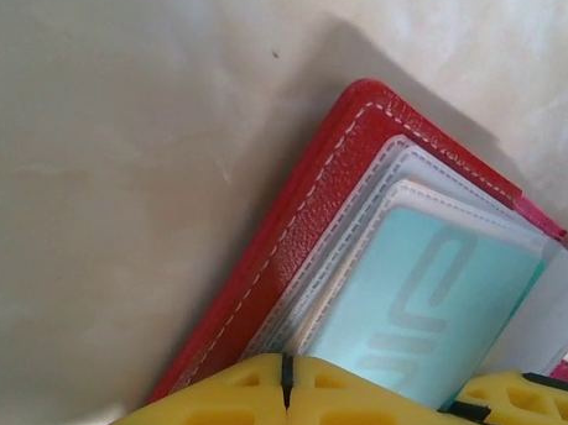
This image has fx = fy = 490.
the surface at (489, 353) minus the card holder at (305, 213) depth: 5.3 cm.
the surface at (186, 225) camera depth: 7.8 cm.
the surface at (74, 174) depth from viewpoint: 6.4 cm.
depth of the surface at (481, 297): 11.4 cm.
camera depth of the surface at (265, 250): 8.0 cm.
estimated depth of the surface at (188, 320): 8.7 cm.
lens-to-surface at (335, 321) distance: 9.3 cm.
